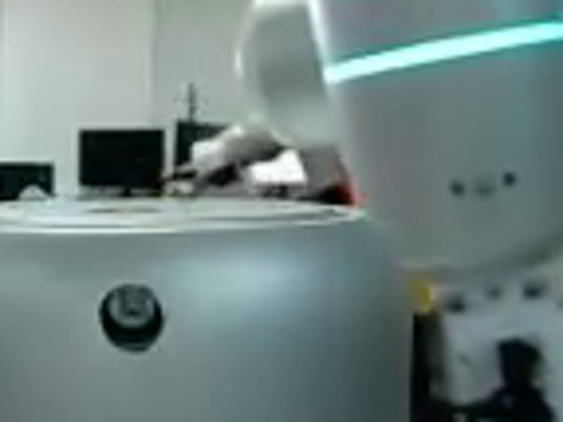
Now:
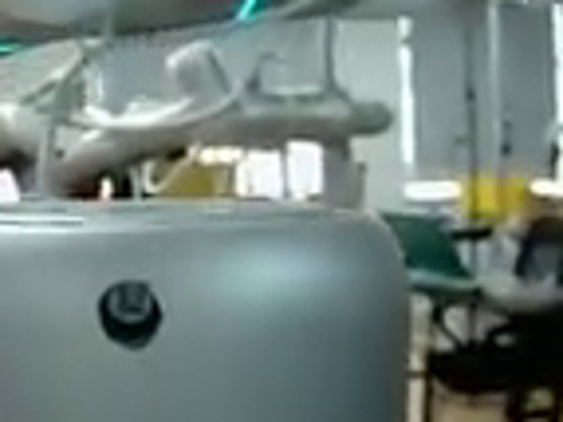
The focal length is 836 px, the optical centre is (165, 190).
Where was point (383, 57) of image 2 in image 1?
out of view
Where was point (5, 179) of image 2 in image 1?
[290, 157]
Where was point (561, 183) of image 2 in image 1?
out of view
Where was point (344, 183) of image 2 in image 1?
out of view
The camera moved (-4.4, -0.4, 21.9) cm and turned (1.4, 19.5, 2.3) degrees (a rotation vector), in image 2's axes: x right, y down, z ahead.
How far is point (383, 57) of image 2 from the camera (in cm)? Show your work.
Match in image 1: out of view, so can't triangulate
Depth ≈ 477.2 cm
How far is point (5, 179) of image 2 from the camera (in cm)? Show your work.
Match in image 1: (290, 157)
Lens distortion: small
With the camera's turn undone = (290, 157) rotated by (-1.4, -19.5, -2.3) degrees = (2, 178)
Parallax in x = 2 - 5 = -3 px, too small to triangulate
Depth ≈ 164.0 cm
